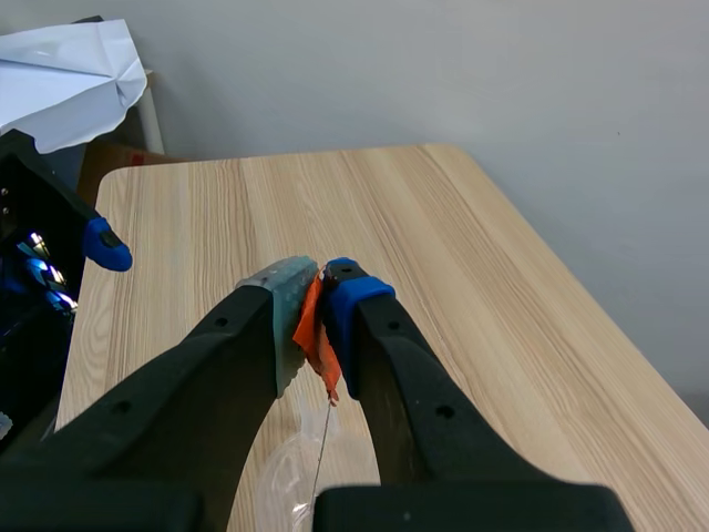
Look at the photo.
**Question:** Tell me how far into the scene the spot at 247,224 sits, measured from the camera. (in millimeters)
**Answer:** 580 mm

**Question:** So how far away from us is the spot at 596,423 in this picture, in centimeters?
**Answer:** 42.0 cm

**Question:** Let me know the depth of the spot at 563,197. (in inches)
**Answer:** 31.5 in

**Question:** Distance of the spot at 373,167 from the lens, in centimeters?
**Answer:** 70.5 cm

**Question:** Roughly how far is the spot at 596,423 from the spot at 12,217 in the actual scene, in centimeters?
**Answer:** 49.8 cm

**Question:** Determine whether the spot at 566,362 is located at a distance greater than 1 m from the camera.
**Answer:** no

